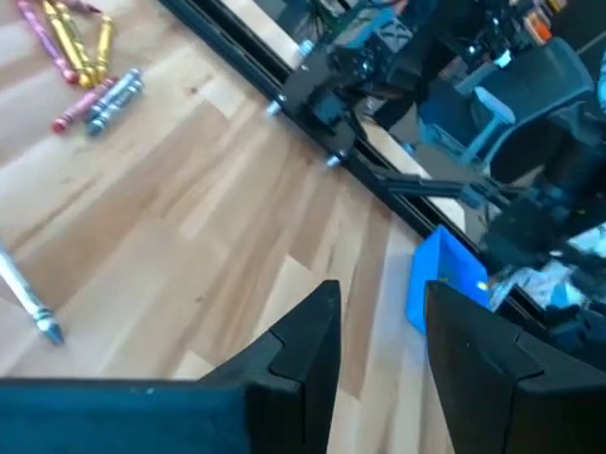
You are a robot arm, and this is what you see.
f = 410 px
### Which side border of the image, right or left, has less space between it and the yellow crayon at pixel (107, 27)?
left

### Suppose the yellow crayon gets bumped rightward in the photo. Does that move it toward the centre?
yes

